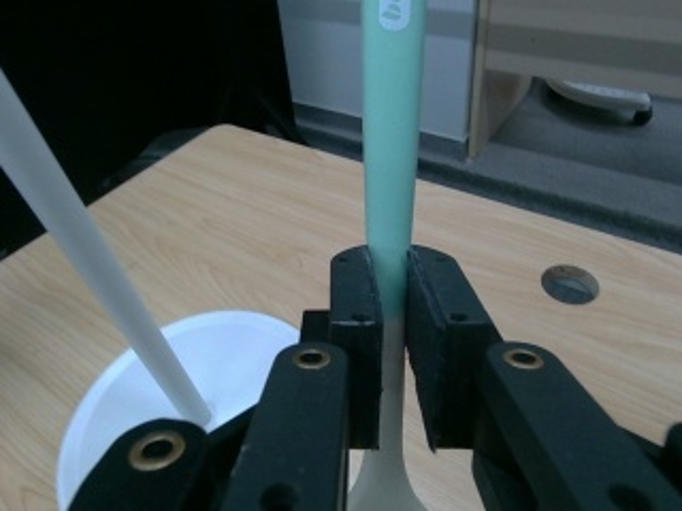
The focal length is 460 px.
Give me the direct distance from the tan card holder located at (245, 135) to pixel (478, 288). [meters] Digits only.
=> not in view
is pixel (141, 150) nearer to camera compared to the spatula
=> no
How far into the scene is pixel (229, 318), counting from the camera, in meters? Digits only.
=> 0.419
